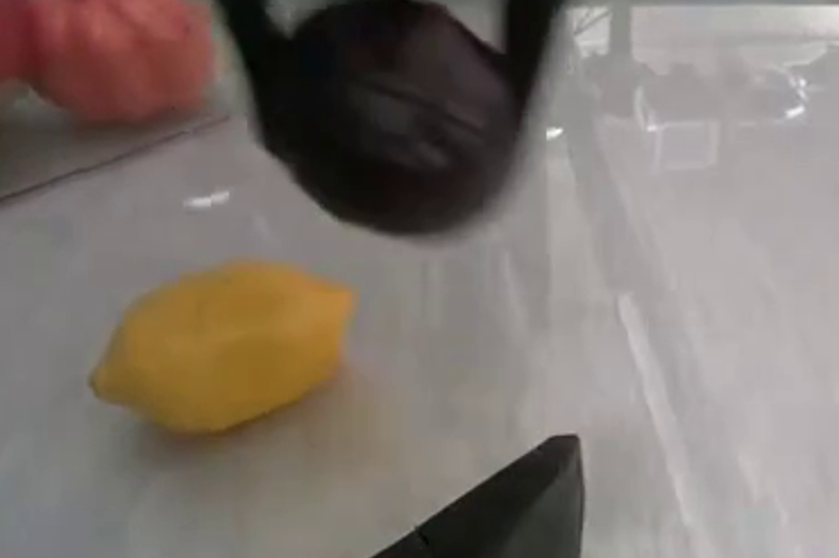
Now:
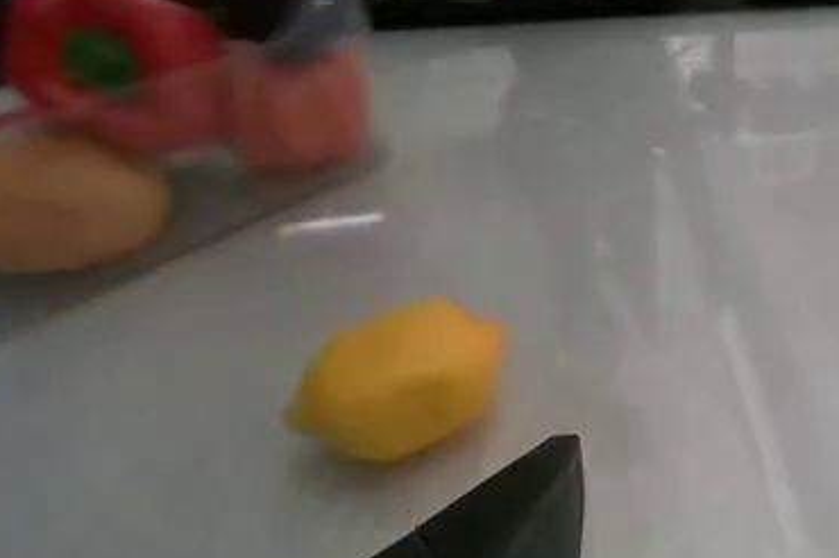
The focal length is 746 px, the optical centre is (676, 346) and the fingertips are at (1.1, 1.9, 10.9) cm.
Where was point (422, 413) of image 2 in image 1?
[254, 382]
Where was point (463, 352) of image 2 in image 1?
[305, 315]
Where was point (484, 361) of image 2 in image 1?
[328, 326]
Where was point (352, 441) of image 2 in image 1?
[169, 411]
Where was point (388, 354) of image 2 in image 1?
[214, 316]
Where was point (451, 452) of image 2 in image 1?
[281, 424]
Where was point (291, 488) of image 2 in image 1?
[95, 463]
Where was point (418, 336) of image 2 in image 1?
[249, 297]
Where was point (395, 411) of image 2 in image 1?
[222, 378]
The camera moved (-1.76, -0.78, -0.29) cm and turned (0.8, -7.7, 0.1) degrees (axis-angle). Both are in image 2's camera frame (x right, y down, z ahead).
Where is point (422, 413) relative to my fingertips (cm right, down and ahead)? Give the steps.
Match in image 1: (254, 382)
Lens distortion: too large to triangulate
Estimated depth ≈ 24.8 cm
Right of the camera = (x - centre x) × depth / focal length = (422 - 676) × 24.8 / 746 = -8.4 cm
Down from the camera = (y - centre y) × depth / focal length = (413 - 346) × 24.8 / 746 = 2.2 cm
Offset = (right, down, depth) - fingertips = (-8.4, 2.2, 24.8) - (1.1, 1.9, 10.9) = (-9.5, 0.3, 13.9) cm
Between the fingers? no
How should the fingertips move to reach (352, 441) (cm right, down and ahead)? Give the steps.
Match in image 1: (169, 411)
Lens distortion: too large to triangulate
Estimated depth ≈ 24.3 cm
Right of the camera = (x - centre x) × depth / focal length = (352 - 676) × 24.3 / 746 = -10.6 cm
Down from the camera = (y - centre y) × depth / focal length = (441 - 346) × 24.3 / 746 = 3.1 cm
Offset = (right, down, depth) - fingertips = (-10.6, 3.1, 24.3) - (1.1, 1.9, 10.9) = (-11.7, 1.2, 13.4) cm
Between the fingers? no
